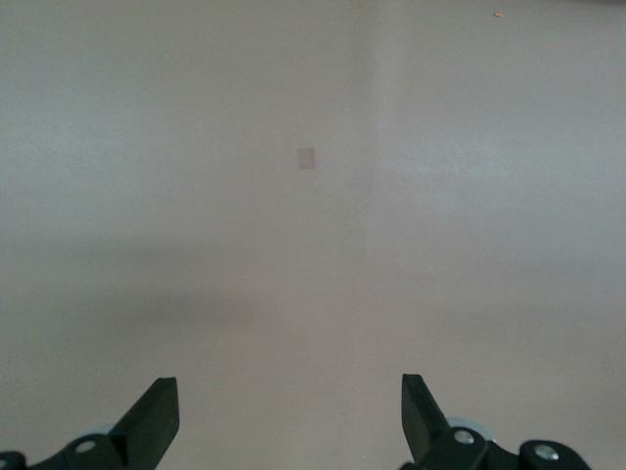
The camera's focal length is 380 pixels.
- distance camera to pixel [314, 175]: 21.5 in
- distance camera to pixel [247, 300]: 22.2 in
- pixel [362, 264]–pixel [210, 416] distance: 13.0 in
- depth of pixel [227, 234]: 21.7 in
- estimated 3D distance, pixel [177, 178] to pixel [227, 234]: 4.2 in
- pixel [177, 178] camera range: 21.2 in
